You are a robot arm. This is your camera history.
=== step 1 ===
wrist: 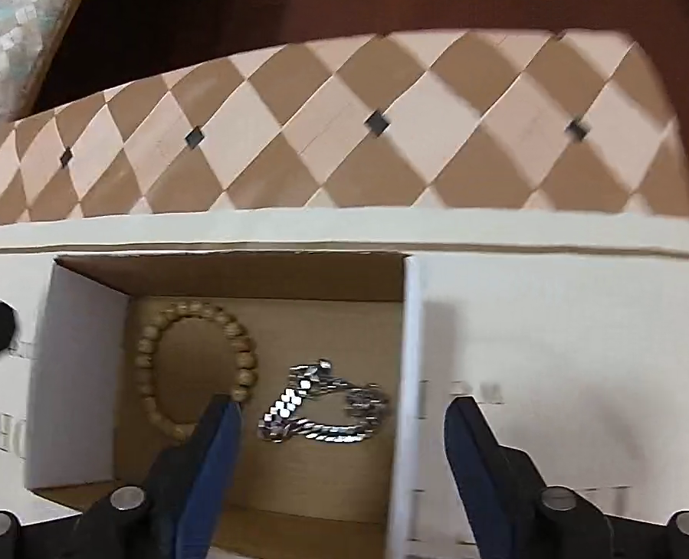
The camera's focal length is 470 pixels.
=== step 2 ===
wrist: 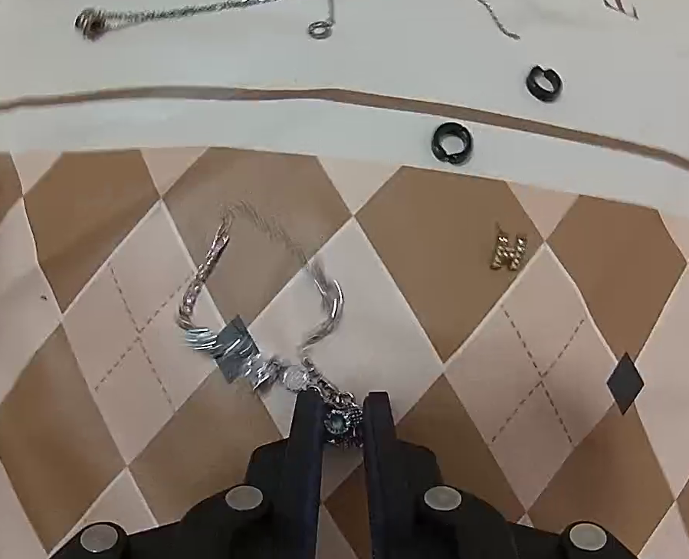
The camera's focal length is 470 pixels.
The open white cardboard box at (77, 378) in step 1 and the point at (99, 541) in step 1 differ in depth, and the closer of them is the point at (99, 541) in step 1.
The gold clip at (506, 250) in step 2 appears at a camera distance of 5.3 in.
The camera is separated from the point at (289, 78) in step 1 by 11.3 in.
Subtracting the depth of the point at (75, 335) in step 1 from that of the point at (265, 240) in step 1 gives 1.6 in.
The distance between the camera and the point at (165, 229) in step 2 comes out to 5.4 in.
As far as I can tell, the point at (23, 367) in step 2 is 5.1 in from the camera.
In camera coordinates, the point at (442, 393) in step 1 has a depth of 8.7 in.
